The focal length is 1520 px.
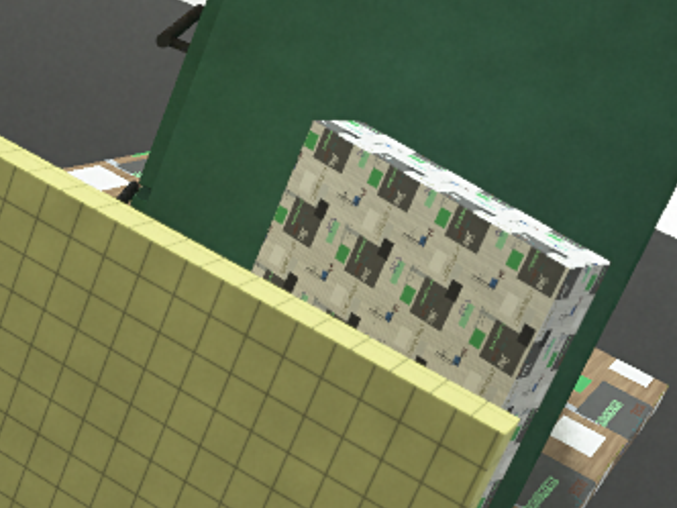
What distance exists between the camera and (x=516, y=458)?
1.08m

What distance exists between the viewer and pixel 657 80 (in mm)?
1002

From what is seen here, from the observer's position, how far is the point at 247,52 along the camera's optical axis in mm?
1016

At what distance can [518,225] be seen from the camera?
900mm

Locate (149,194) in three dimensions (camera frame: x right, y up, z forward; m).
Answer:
(-0.131, 0.041, 1.049)

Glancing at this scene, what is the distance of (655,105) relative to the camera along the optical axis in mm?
1007

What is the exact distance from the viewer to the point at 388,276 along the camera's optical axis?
0.92 metres

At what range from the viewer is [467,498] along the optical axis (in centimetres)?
51.8

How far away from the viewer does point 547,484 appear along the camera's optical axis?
4.341 ft

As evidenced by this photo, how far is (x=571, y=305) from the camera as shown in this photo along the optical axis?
35.03 inches
